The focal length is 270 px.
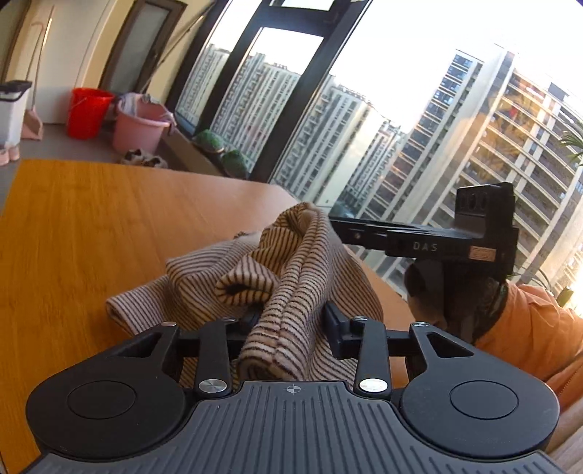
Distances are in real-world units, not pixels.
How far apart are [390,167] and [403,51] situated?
550 mm

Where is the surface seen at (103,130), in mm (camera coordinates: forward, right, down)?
(1559, -1413, -834)

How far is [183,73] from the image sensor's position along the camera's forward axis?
1.794 m

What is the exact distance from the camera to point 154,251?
0.818ft

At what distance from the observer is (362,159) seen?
1.096 metres

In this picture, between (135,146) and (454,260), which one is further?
(135,146)

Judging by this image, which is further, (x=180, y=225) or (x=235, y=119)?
(x=235, y=119)

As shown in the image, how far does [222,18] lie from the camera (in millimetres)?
1592

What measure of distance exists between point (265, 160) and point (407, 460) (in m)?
1.334

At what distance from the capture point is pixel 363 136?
1078 mm

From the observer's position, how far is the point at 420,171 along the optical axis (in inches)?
38.00

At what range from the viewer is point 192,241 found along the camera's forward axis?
11.64 inches

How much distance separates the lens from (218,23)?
160.6 centimetres

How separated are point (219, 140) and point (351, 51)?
910 millimetres

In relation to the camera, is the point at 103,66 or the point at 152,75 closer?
the point at 103,66

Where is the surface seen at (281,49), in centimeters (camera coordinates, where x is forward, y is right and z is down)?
(125.9, -5.3, -108.4)

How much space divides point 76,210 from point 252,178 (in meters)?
1.145

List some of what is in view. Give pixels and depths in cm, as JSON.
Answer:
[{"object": "small orange-brown label", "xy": [483, 252], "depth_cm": 17.7}]
